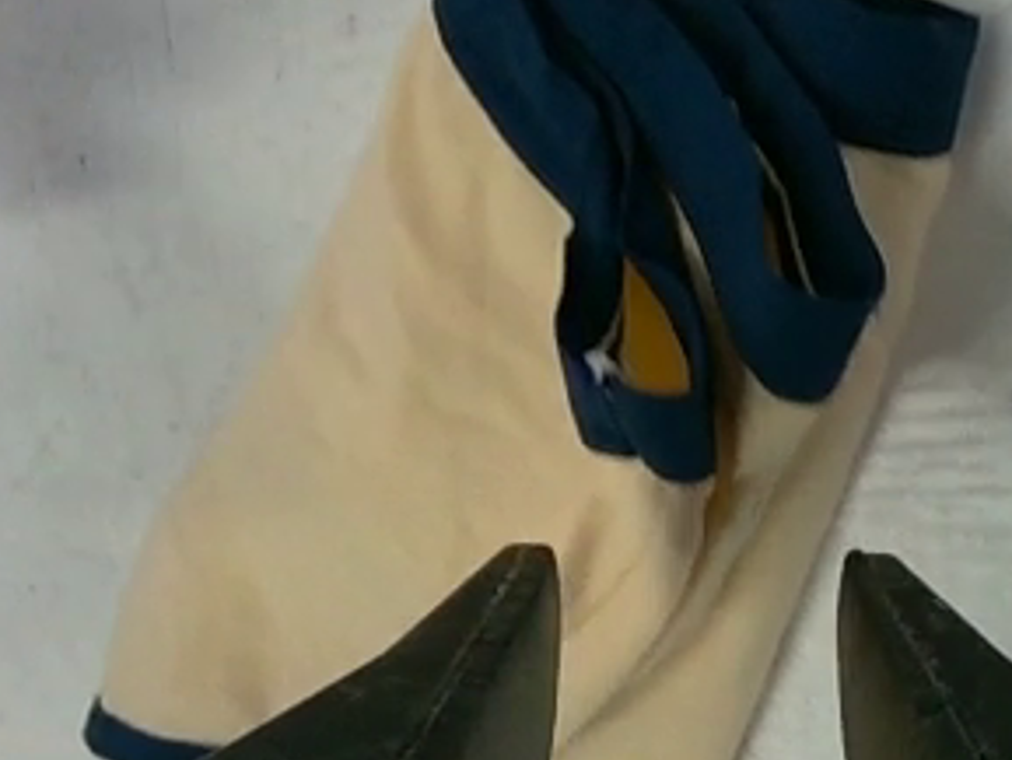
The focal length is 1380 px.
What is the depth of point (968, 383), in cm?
17.1
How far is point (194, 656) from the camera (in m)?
0.220
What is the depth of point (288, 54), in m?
0.210
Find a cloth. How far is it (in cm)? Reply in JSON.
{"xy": [593, 327], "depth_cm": 15.5}
